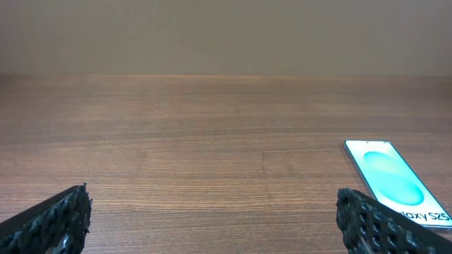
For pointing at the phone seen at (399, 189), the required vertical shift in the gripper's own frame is down.
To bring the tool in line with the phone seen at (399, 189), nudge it right.
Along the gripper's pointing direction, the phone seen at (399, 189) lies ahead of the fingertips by 0.173 meters.
